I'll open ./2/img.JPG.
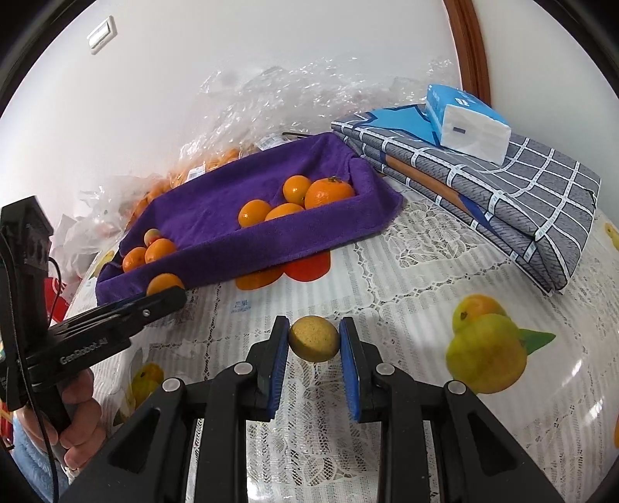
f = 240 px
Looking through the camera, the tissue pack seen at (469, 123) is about 186 mm away.
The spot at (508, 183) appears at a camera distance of 166 mm.
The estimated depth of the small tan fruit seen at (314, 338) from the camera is 106 mm.
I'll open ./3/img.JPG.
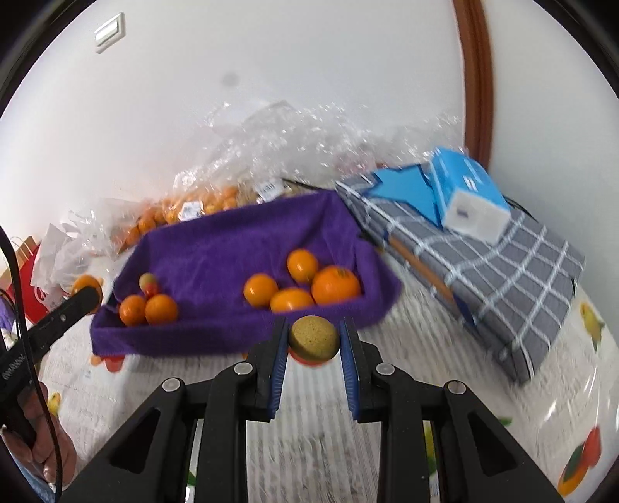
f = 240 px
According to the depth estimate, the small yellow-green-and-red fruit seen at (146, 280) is 258 mm from the camera.
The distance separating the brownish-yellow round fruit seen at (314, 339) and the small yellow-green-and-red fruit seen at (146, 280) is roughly 270 mm.
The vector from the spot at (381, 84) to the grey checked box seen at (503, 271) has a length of 422 mm.
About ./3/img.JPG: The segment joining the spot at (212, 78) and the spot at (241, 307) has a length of 435 mm.
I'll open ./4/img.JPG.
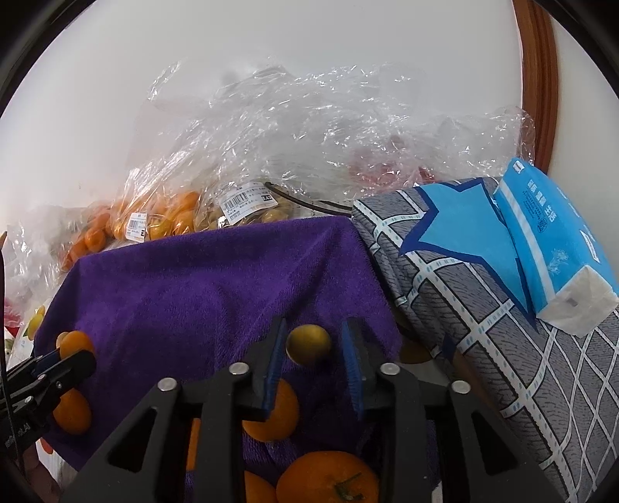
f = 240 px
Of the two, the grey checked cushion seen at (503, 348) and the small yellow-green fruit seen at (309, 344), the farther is the small yellow-green fruit.
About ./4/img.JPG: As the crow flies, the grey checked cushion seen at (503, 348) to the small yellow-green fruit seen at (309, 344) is 101 mm.
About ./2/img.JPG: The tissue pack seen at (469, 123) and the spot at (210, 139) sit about 455 mm from each other.
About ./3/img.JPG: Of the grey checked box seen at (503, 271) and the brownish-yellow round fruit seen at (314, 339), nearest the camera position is the brownish-yellow round fruit.
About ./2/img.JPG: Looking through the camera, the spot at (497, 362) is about 93 mm away.
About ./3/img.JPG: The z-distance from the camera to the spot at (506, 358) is 137 mm.
